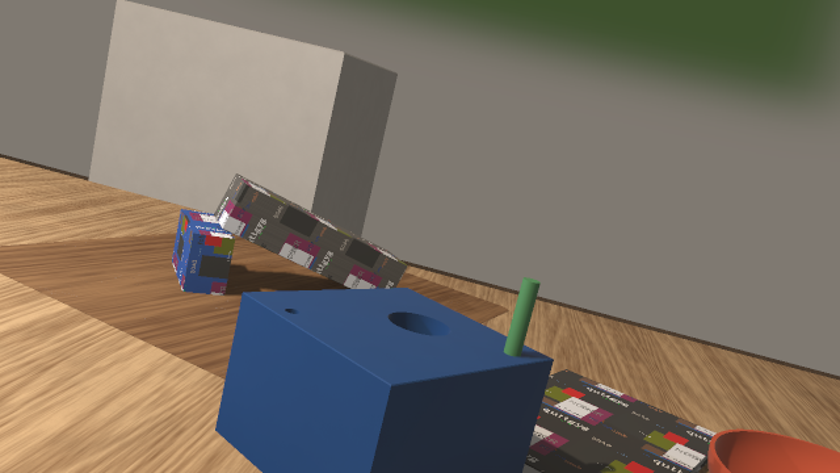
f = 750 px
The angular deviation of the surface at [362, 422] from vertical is 0 deg.
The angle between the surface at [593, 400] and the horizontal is 0 deg.
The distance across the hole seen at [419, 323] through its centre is 0.035 m.
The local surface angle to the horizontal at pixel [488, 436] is 90 deg.
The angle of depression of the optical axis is 10 deg.
